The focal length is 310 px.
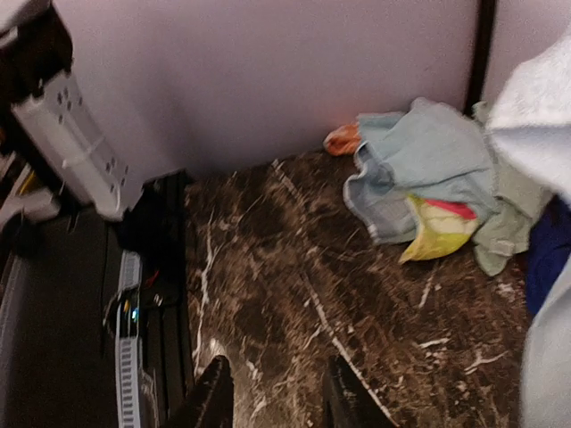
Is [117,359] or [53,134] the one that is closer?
[53,134]

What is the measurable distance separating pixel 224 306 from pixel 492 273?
1.306 feet

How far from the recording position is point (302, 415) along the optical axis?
0.311 metres

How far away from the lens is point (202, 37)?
0.451 m

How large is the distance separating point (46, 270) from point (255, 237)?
1.538 feet

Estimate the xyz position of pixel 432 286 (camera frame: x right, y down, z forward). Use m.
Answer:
(0.218, 0.101, 0.385)

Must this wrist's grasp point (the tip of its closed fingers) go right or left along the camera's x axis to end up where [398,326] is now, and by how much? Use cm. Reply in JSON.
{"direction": "right", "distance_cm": 15.8}

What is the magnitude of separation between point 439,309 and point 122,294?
19.24 inches

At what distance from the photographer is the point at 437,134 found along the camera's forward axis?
0.422 meters

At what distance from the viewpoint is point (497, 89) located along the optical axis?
542mm

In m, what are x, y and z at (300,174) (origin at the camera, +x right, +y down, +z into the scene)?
(0.043, -0.076, 0.572)

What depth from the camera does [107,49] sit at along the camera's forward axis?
422 mm

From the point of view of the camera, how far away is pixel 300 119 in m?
0.610

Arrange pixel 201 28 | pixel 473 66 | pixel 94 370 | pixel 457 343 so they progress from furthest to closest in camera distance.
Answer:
pixel 473 66
pixel 201 28
pixel 94 370
pixel 457 343

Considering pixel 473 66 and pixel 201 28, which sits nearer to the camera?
pixel 201 28

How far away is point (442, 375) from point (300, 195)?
36.7 centimetres

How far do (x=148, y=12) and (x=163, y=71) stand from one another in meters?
0.113

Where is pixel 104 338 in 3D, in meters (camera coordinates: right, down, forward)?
(-0.276, 0.198, 0.409)

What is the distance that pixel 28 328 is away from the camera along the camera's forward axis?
1.423 feet

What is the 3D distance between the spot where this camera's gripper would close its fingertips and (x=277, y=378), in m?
0.295

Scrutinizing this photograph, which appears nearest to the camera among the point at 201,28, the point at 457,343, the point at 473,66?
the point at 457,343

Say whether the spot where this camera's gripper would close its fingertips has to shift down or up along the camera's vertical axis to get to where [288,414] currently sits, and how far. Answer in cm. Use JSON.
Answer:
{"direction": "down", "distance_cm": 18.8}

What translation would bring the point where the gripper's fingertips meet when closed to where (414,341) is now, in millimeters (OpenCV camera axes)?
(175, 111, 249)

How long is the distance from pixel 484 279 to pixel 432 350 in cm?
13.9

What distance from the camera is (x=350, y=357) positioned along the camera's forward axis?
34.8 centimetres

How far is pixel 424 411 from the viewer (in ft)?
0.930

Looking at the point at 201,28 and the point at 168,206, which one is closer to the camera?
the point at 201,28
